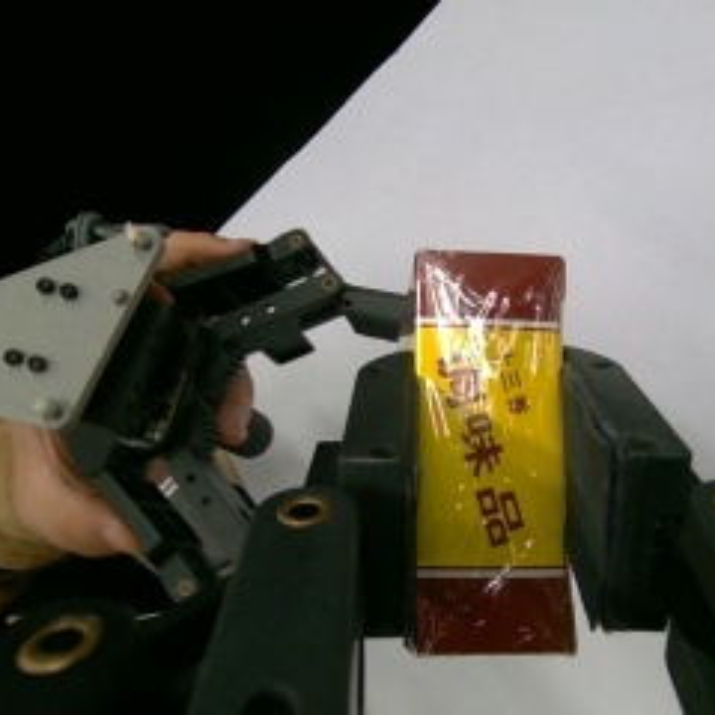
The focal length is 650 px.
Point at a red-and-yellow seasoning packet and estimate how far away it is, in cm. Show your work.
Pixel: (493, 573)
Edge pixels: (491, 254), (491, 650)
Apparent span = 650 - 254 = 396 px
Actual span ≈ 6.0 cm
Depth = focal length * actual span / apparent span = 650 * 6.0 / 396 = 9.8 cm
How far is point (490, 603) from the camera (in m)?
0.092
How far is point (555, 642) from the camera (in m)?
0.091
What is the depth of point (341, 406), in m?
0.396
